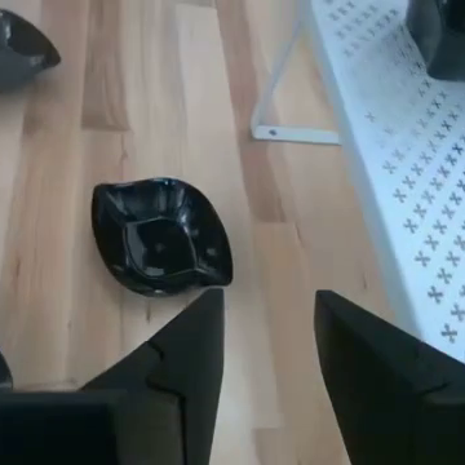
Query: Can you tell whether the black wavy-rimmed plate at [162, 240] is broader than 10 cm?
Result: No
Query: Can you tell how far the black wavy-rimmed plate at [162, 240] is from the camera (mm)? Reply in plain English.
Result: The range from the camera to the black wavy-rimmed plate at [162, 240] is 285 mm.
